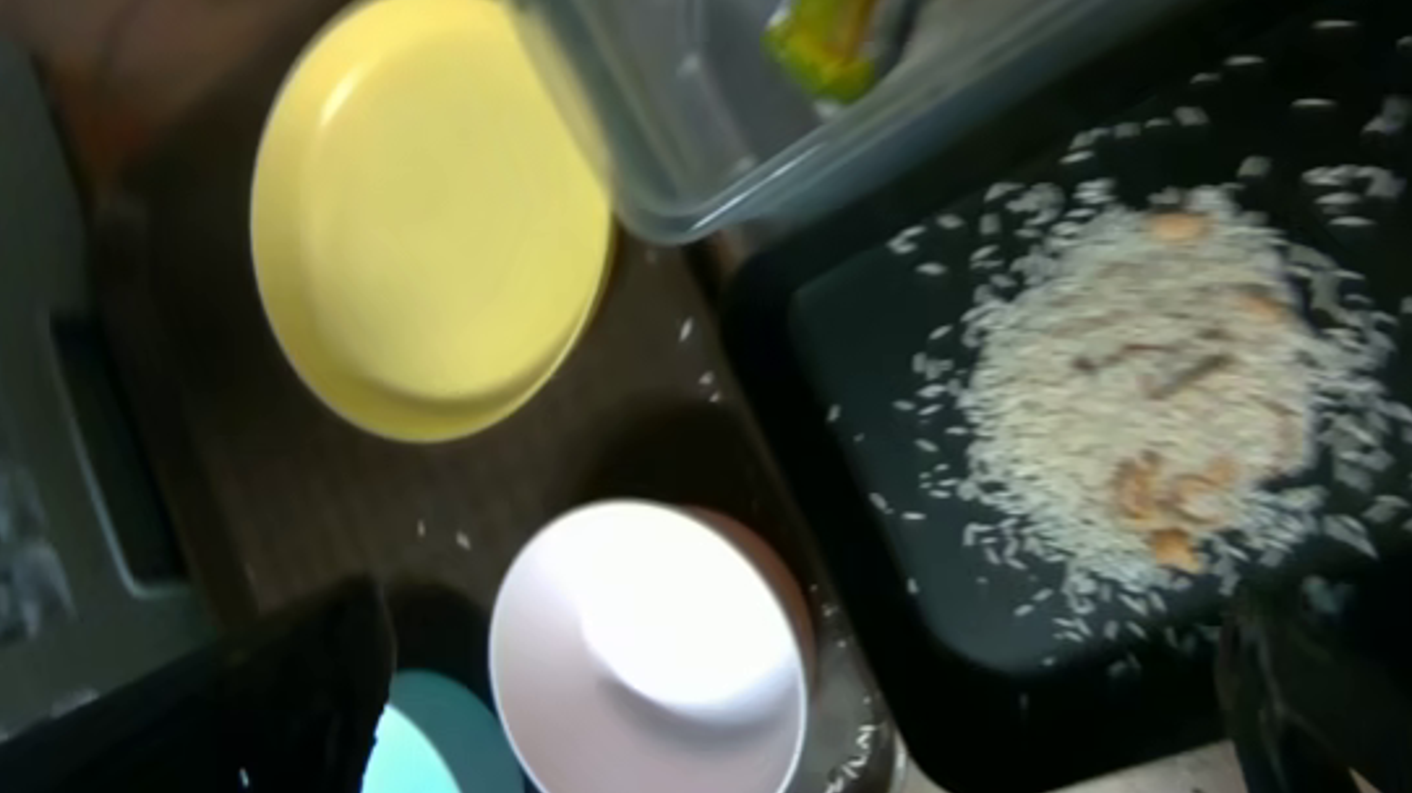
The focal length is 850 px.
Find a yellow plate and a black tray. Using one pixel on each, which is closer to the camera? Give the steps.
Yellow plate: pixel (431, 228), depth ≈ 36.4 cm
Black tray: pixel (1029, 710), depth ≈ 28.4 cm
Depths: 28.4 < 36.4
Closer: black tray
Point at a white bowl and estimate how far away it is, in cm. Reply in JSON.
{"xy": [648, 635], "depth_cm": 33.3}
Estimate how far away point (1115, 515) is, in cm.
27.2
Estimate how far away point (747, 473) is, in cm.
31.8
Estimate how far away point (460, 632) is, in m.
0.366
